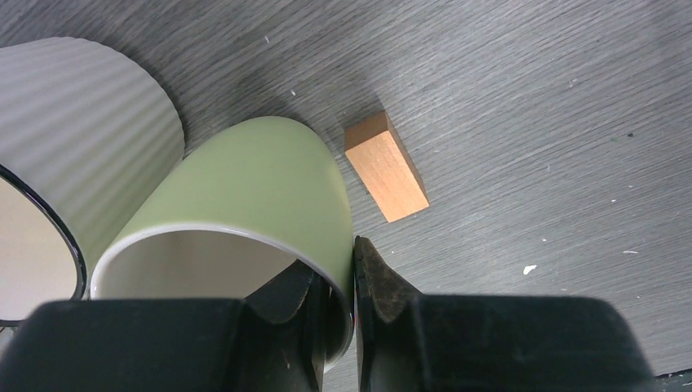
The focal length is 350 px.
finger-to-rectangular wooden block at (378, 157) gap:
5cm.
the lime green cup at (246, 211) camera distance:
10cm.
the lime green cup at (246, 211) left or right of hand:
Left.
